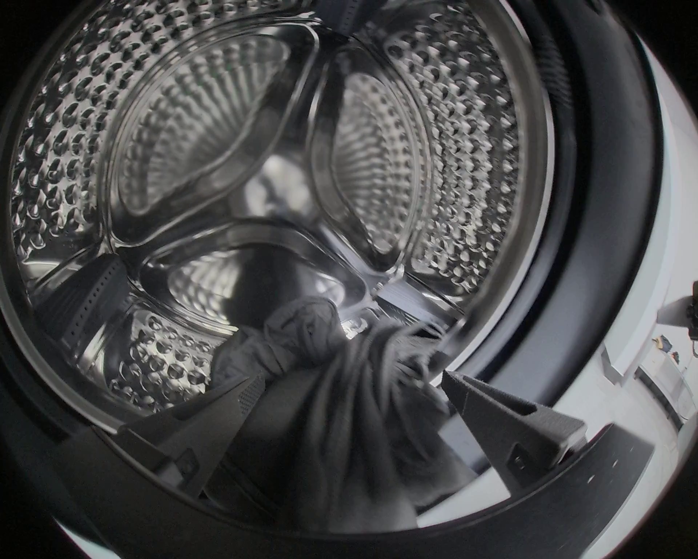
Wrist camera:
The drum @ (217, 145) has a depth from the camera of 158 mm.
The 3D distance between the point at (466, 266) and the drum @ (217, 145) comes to 355 mm.
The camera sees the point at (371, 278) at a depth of 350 mm.
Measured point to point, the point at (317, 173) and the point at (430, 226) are 204 mm apart.
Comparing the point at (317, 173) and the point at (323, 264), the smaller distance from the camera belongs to the point at (317, 173).
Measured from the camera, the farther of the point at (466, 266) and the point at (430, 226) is the point at (430, 226).
